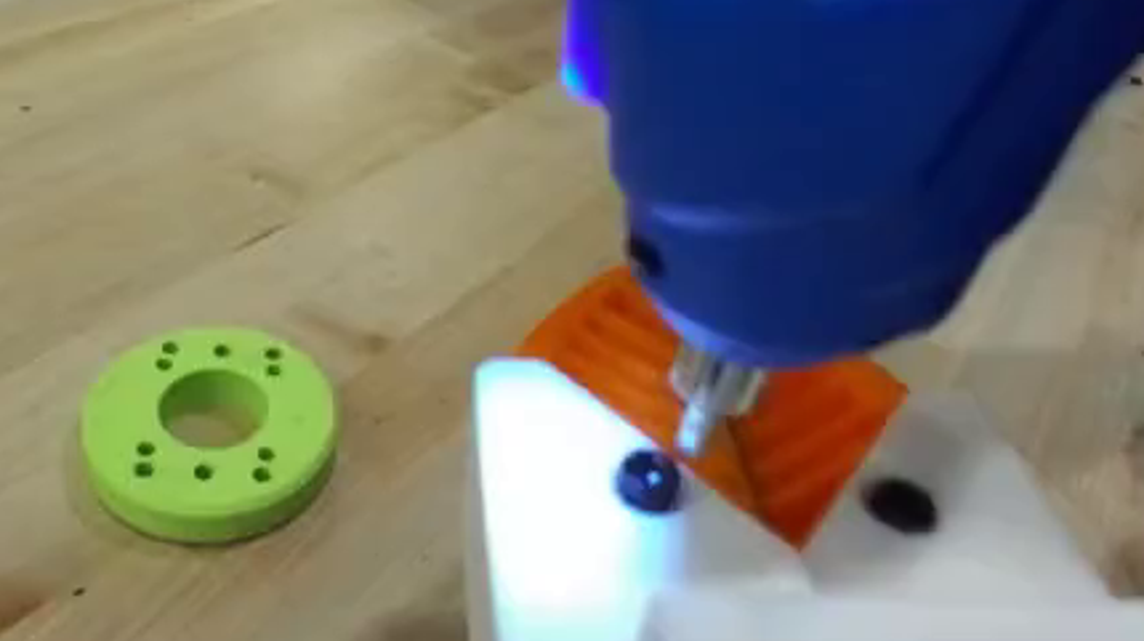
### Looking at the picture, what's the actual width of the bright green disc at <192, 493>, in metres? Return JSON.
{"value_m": 0.09}

